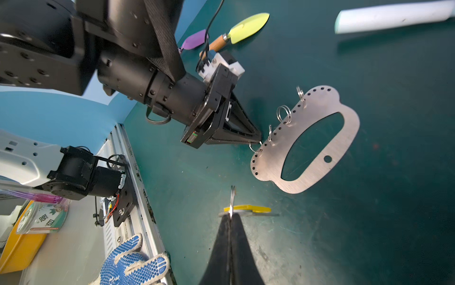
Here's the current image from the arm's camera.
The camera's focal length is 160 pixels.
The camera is 20.8 centimetres above the table.
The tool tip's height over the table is 12.0 centimetres.
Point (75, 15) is 21.9 centimetres above the table.
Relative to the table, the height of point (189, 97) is 12.0 centimetres.
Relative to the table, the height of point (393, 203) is 0.0 centimetres.
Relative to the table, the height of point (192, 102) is 11.5 centimetres.
